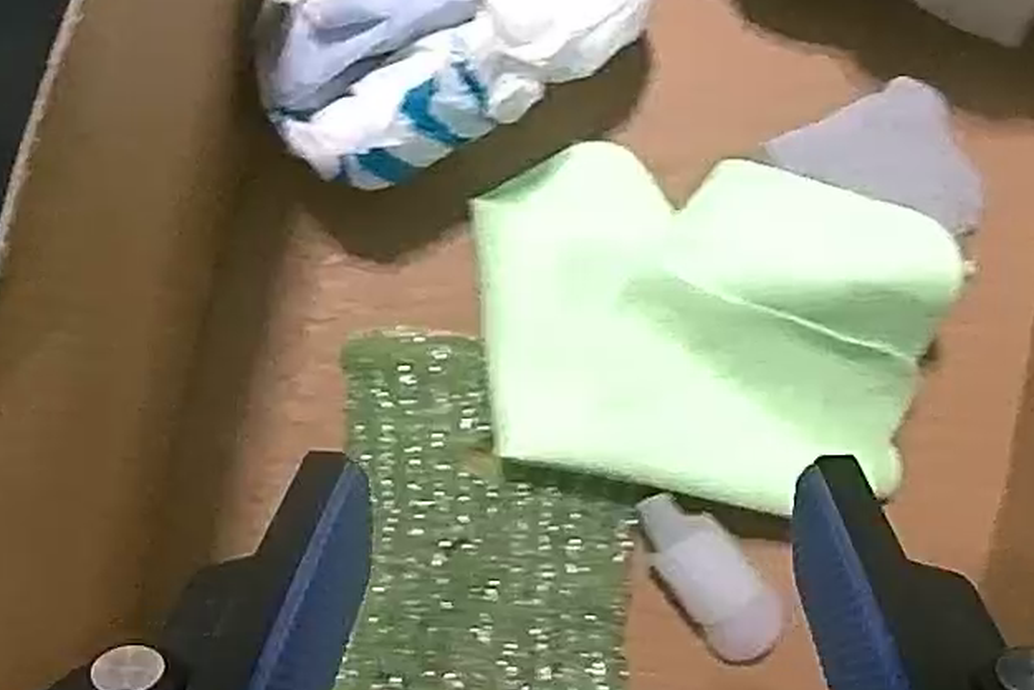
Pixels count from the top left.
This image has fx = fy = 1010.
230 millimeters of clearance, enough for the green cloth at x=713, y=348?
yes
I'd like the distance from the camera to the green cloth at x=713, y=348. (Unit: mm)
approx. 233 millimeters
